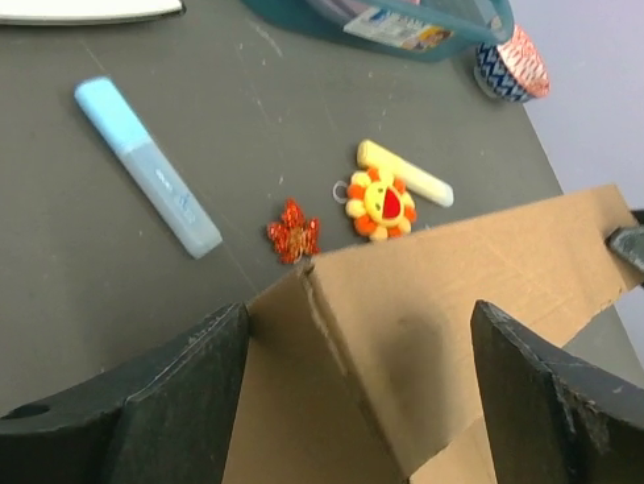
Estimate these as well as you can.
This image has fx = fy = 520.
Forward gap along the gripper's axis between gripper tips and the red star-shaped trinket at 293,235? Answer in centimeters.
15.7 cm

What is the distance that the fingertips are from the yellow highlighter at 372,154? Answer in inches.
11.9 in

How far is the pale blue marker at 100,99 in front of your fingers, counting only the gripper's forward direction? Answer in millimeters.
168 mm

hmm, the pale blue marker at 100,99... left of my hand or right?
left

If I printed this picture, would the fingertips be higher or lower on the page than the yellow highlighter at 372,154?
lower

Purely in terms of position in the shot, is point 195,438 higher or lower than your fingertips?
lower

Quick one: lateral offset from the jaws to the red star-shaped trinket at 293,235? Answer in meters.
left: 0.045 m

